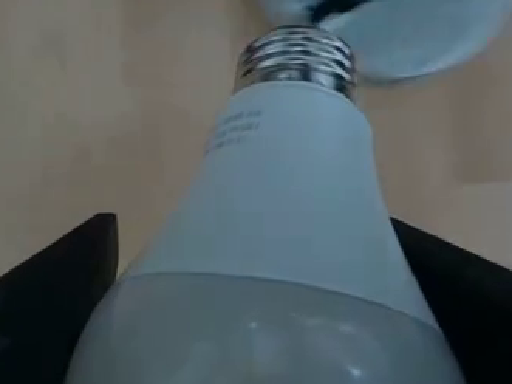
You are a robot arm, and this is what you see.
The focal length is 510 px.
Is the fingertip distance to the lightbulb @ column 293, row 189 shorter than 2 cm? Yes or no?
No.
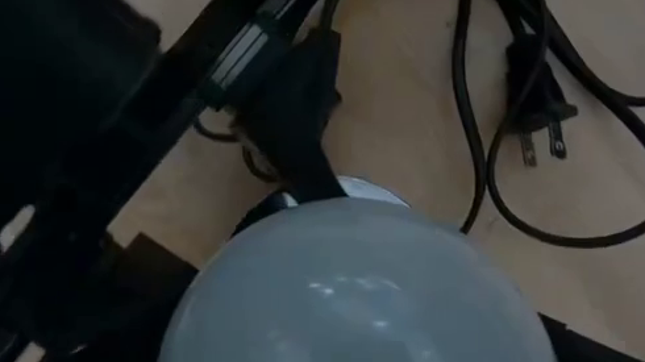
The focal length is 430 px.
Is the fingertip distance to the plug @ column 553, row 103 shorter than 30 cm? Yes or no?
Yes.
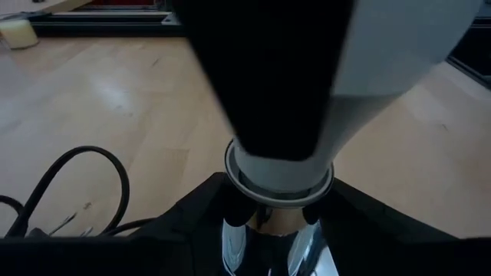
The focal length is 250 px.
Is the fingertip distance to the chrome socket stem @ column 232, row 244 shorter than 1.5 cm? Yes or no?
No.
